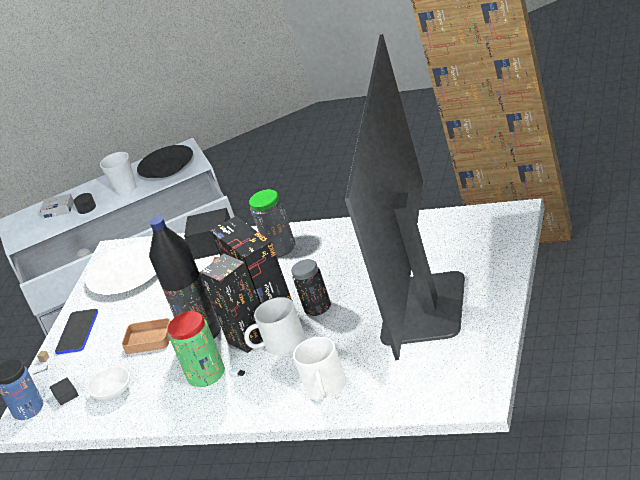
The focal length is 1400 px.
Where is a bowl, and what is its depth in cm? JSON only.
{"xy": [109, 383], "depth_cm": 303.9}
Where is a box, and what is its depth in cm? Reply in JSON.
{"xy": [232, 299], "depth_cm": 293.0}
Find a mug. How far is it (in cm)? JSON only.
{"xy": [277, 327], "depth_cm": 292.1}
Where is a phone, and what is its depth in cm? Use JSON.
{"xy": [76, 331], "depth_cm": 323.1}
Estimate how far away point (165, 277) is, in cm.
297.2
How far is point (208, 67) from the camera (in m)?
5.35
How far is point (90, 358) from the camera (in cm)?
314.3
